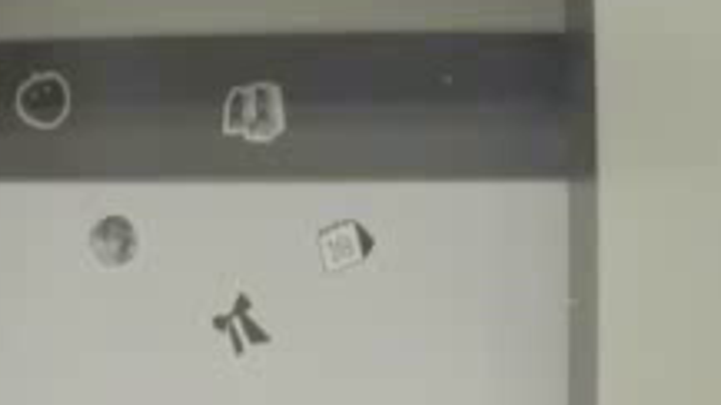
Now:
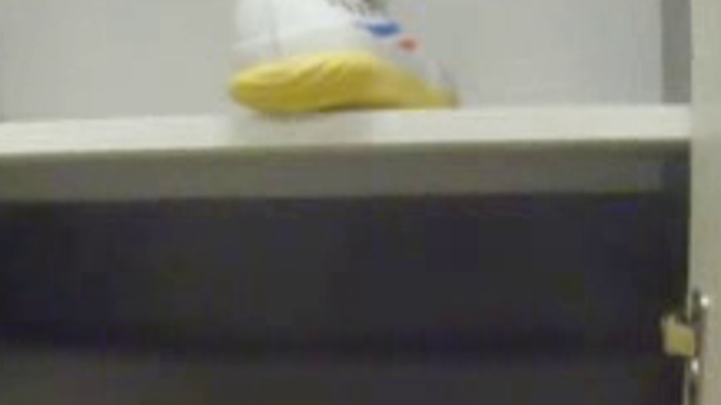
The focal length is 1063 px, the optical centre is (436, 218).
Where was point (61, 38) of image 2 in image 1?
[3, 377]
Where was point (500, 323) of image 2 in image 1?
out of view
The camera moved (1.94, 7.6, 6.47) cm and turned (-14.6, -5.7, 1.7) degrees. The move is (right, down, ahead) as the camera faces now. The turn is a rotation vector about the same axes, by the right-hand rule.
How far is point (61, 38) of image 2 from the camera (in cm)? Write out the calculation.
Match in image 1: (3, 377)
Lens distortion: too large to triangulate
Depth by eye: about 72.7 cm
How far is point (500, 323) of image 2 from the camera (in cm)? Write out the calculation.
Match in image 1: out of view, so can't triangulate
Depth by eye: about 71.7 cm
